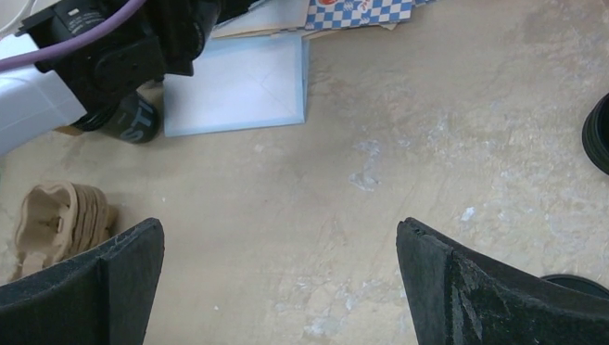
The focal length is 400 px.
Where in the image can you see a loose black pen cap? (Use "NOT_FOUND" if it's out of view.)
NOT_FOUND
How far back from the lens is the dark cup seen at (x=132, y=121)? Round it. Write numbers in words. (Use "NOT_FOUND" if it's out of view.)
Twenty inches.
